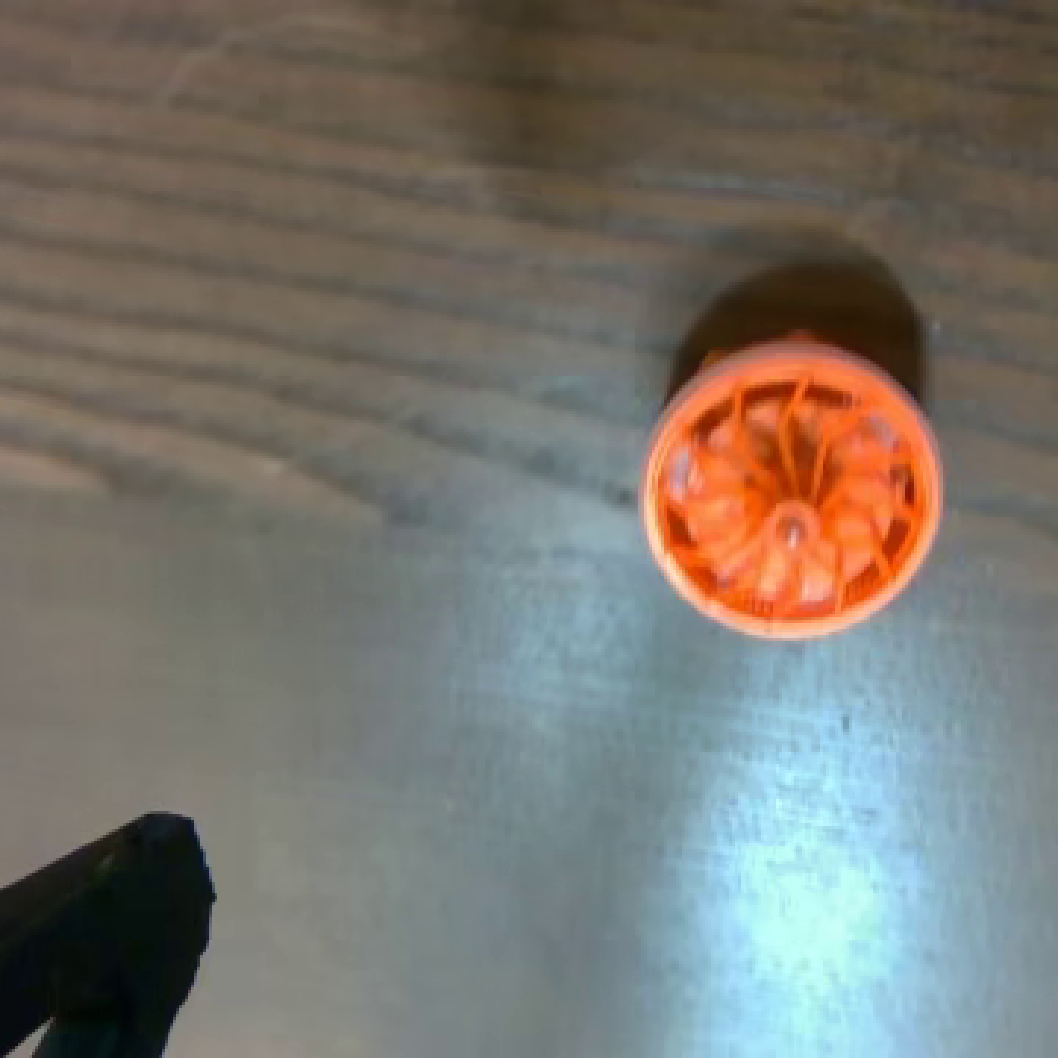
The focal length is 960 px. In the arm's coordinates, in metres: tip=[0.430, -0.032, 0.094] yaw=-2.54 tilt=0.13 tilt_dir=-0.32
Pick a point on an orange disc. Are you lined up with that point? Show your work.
Orange disc: at (794, 465)
Going straight down, the gripper lands at: (675, 568)
Offset right in the image ≈ 0.019 m
Offset up in the image ≈ 0.019 m
Image right, in the arm's axes = (cos(yaw), sin(yaw)) = (cos(-2.54), sin(-2.54)) = (-0.824, -0.566)
Image up, in the arm's axes = (-sin(yaw), cos(yaw)) = (0.566, -0.824)
Move = offset right · image right + offset up · image up = 0.019 · (-0.824, -0.566) + 0.019 · (0.566, -0.824) = (-0.005, -0.026) m
New position = tip + move = (0.430, -0.032) + (-0.005, -0.026) = (0.425, -0.058) m
Length of the move = √((-0.005)² + (-0.026)²) = 0.026 m
Lined up (within 0.02 m)? 0.026 ≥ 0.02, so no
